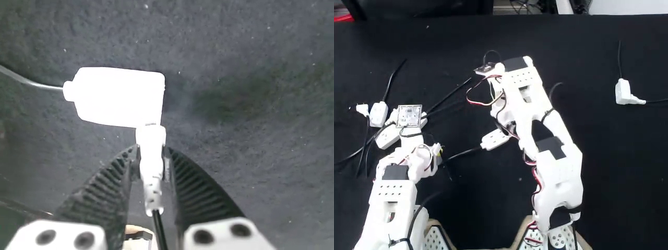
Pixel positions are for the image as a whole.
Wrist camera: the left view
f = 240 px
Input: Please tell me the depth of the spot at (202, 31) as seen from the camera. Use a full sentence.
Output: The spot at (202, 31) has a depth from the camera of 4.6 inches.
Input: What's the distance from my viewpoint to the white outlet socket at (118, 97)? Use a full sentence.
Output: The z-distance from the camera to the white outlet socket at (118, 97) is 5.2 inches.
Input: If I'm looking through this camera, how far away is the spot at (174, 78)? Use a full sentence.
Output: The spot at (174, 78) appears at a camera distance of 5.4 inches.
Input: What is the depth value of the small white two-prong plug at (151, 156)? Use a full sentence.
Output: The distance between the lens and the small white two-prong plug at (151, 156) is 4.9 inches.
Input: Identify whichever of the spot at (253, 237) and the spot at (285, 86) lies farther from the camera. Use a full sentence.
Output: Of the spot at (253, 237) and the spot at (285, 86), the more remote from the camera is the spot at (285, 86).
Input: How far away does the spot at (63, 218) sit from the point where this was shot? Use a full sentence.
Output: The estimated depth of the spot at (63, 218) from the camera is 3.2 inches.
